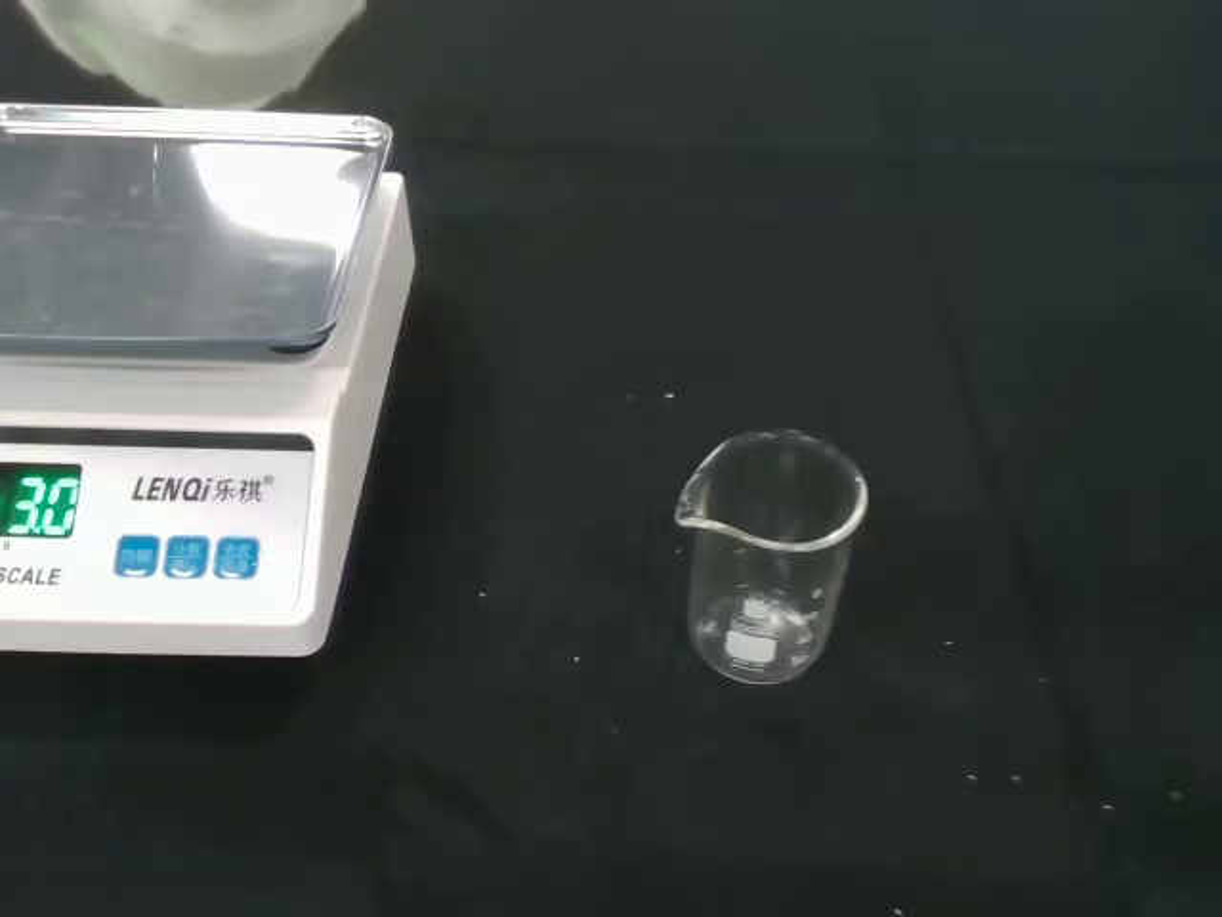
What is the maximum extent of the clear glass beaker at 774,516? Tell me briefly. Probably 0.088 meters.
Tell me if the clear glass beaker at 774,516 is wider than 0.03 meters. yep
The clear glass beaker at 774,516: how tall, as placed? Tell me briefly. It stands 0.076 meters high.
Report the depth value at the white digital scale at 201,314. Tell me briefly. It's about 0.416 meters away.
